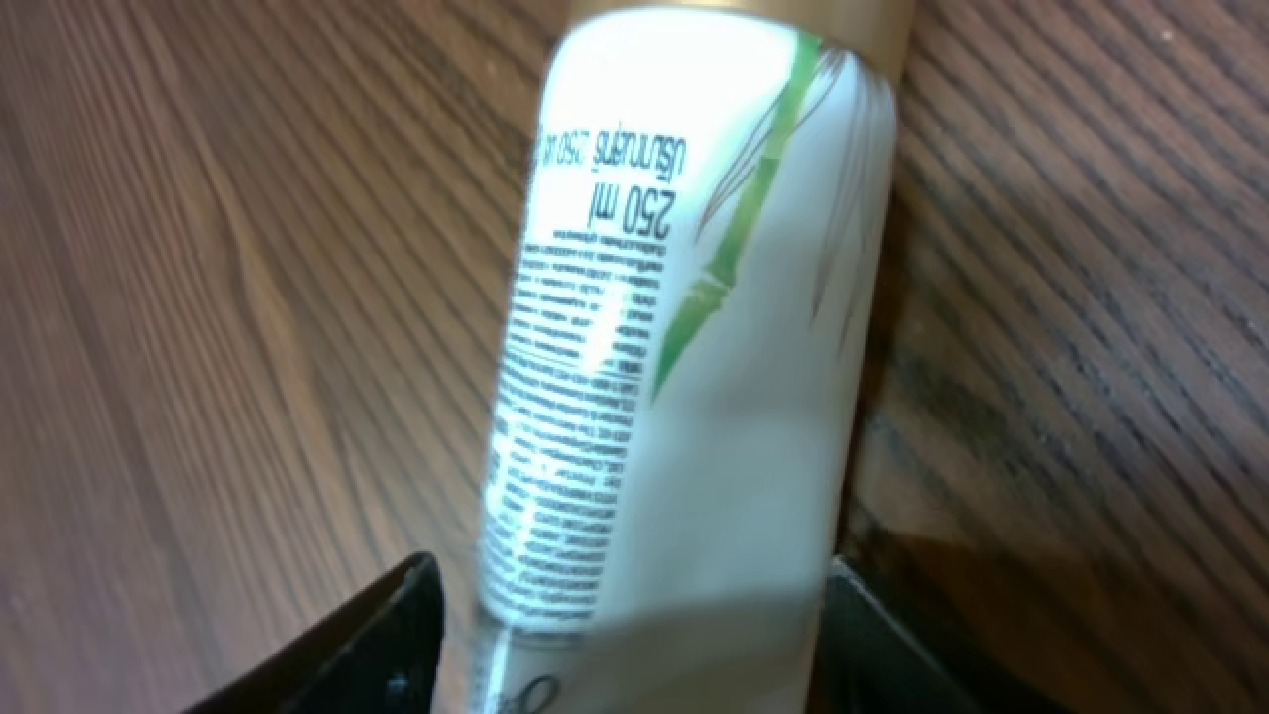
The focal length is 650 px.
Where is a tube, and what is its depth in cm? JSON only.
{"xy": [716, 145], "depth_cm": 7.2}
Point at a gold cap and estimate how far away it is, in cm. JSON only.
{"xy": [869, 36], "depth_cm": 10.5}
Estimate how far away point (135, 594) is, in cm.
18.9
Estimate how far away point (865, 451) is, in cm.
10.7
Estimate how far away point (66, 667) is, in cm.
20.3
